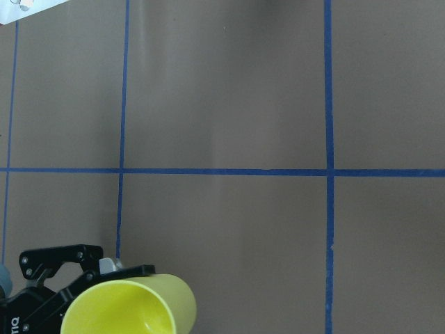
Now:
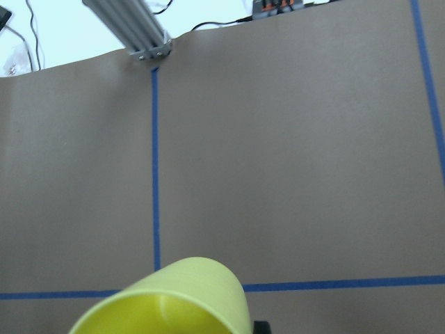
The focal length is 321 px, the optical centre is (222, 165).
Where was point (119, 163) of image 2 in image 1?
[285, 43]
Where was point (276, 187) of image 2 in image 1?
out of view
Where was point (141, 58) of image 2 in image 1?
out of view
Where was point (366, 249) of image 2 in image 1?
out of view
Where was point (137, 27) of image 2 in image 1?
out of view
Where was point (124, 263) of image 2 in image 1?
[293, 144]
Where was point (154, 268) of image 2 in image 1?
[326, 149]
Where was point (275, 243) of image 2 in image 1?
out of view
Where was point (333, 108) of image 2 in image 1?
out of view
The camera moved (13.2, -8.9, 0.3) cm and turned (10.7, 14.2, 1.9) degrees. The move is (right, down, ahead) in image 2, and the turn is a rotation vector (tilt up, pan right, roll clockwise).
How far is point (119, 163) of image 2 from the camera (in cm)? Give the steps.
Match in image 1: (285, 43)
Lens distortion: small
Without the rotation = (285, 43) rotated by (-10.7, -14.2, -1.9) degrees = (200, 109)
Disparity in x = 200 - 119 = 81 px
Pixels from centre = 200 - 222 = -22 px
Depth = (focal length * move right - pixels from centre * move ahead) / disparity = (321 * 13.2 - (-22) * 0.3) / 81 = (4237.2 - (-6.6)) / 81 = 4243.8 / 81 = 52.4 cm
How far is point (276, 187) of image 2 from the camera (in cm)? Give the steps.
Match in image 1: out of view, so can't triangulate
Estimated depth ~ 45.0 cm
